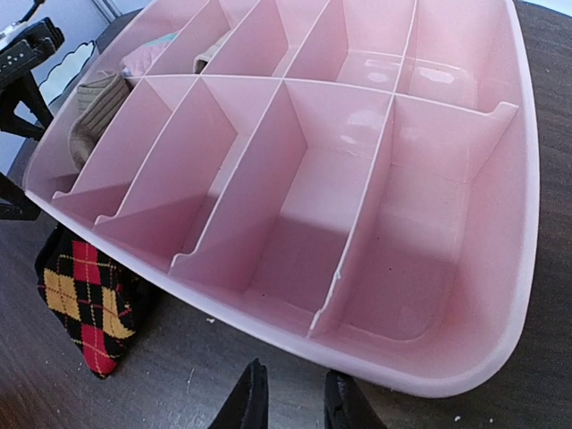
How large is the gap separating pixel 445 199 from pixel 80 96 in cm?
27.8

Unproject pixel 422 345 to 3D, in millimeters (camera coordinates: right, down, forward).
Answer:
(69, 69, 138)

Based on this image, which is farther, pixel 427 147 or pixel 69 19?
pixel 69 19

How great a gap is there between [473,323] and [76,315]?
267 mm

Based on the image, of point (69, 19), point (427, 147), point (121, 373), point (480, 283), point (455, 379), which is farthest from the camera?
point (69, 19)

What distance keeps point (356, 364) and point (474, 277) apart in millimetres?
78

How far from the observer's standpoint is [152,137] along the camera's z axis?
0.684 ft

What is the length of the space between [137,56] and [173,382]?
0.248 m

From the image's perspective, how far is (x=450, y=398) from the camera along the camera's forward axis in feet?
0.424

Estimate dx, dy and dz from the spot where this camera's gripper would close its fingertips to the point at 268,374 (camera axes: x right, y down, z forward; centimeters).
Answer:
(-1.4, 4.0, 6.8)

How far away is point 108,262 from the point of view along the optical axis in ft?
0.672

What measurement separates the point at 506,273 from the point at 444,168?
9.5 cm

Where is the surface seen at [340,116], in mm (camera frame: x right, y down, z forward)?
(28, -54, 163)

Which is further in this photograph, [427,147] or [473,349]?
[427,147]

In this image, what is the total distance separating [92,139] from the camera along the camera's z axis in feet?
0.632

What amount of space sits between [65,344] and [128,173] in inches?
6.60

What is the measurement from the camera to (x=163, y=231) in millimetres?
181

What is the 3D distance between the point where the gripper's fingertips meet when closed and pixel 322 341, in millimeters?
15

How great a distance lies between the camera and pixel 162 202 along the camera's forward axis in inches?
6.90

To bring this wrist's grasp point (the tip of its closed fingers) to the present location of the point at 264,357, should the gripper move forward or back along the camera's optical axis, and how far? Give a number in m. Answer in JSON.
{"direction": "forward", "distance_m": 0.072}

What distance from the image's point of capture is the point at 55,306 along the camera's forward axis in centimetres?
19.3

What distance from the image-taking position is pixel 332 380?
0.079 meters

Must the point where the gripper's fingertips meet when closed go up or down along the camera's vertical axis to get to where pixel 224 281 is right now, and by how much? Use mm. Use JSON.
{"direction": "up", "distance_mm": 19}

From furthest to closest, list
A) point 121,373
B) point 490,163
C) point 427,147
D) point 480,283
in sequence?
point 121,373 → point 427,147 → point 490,163 → point 480,283

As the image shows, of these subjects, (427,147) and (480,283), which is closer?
(480,283)

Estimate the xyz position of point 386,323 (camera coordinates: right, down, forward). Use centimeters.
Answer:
(5.3, 6.1, 15.3)

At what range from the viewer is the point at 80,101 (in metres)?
0.194
